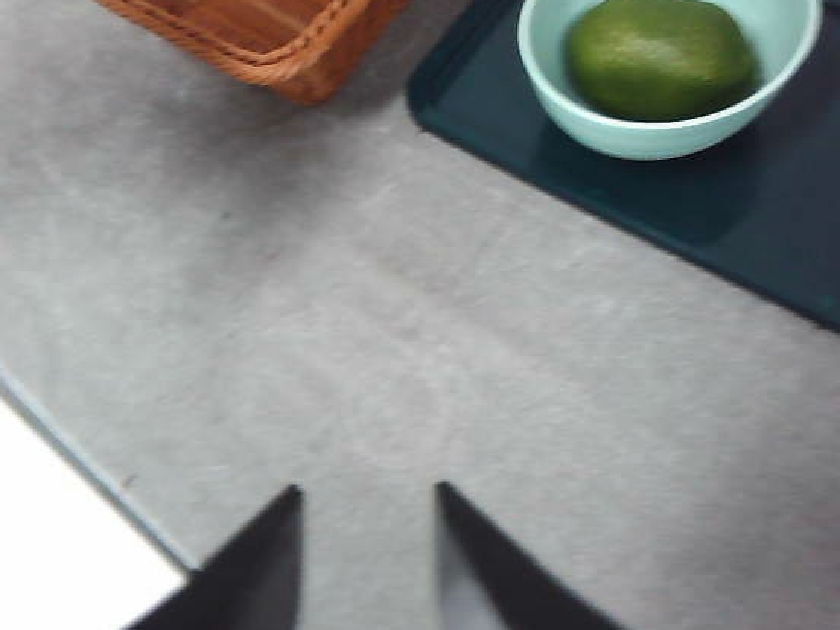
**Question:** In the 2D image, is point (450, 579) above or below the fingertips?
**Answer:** In the 2D image, point (450, 579) is below the fingertips.

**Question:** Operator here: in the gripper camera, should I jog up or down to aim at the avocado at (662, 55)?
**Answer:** Shift up, then it points at the avocado at (662, 55).

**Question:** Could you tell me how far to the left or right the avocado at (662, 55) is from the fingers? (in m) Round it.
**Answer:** My estimate is 0.13 metres to the right.

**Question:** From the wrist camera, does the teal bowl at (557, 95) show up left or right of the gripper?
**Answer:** Right for the teal bowl at (557, 95).

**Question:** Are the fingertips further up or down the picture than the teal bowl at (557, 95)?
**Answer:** In the picture, the fingertips appear further down.

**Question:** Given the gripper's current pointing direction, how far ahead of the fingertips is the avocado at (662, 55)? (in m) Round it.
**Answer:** It's 0.22 metres.

